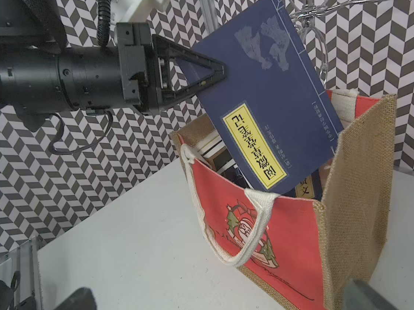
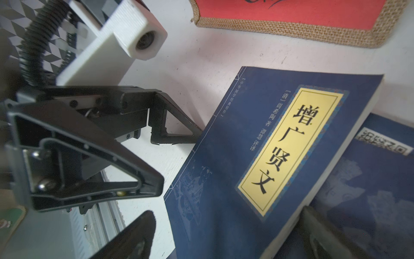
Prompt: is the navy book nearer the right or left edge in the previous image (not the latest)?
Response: right

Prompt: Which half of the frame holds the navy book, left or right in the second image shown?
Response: right

